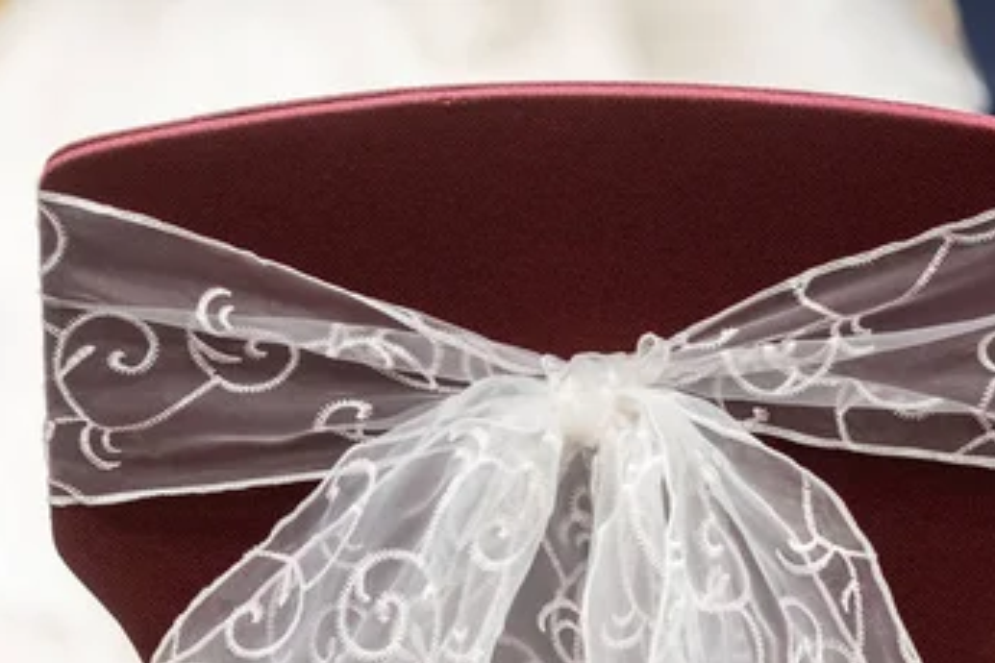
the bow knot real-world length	0.2 feet
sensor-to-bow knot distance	4.5 feet
